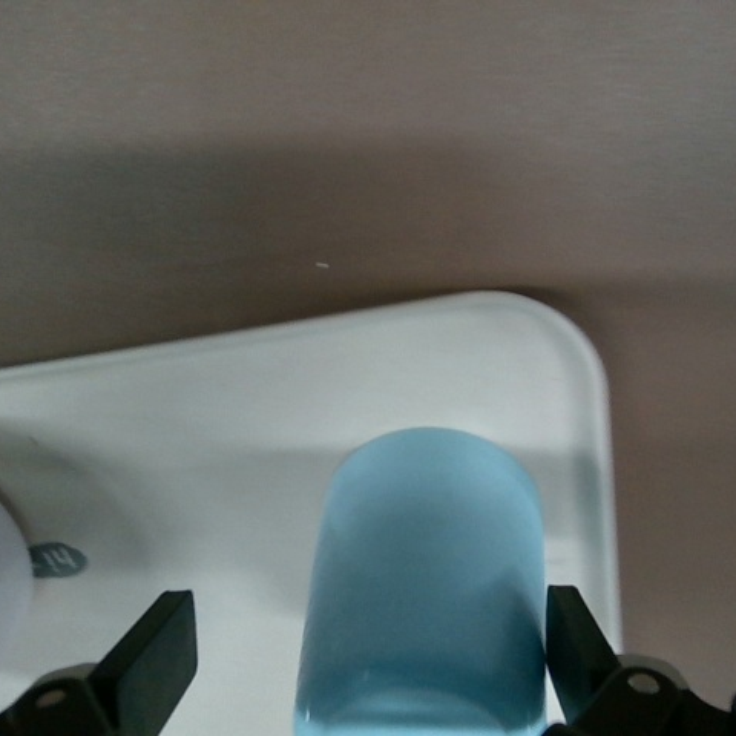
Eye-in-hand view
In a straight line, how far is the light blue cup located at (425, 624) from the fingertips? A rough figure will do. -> Roughly 0.04 m.
